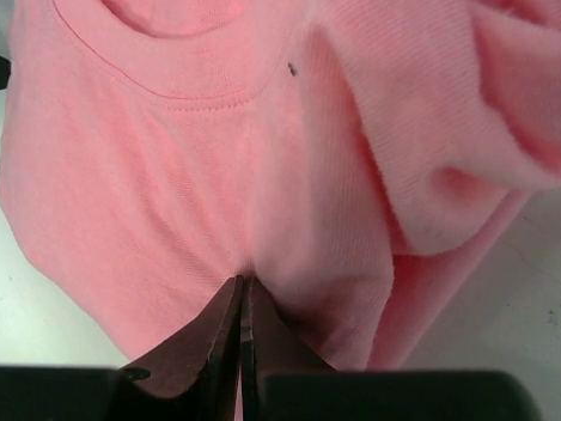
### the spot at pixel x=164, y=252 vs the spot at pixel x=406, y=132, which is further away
spot at pixel x=164, y=252

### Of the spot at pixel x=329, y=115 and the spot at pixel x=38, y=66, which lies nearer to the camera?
spot at pixel x=329, y=115

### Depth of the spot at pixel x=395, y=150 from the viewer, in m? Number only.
0.090

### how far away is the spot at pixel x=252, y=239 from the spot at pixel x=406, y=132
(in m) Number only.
0.056

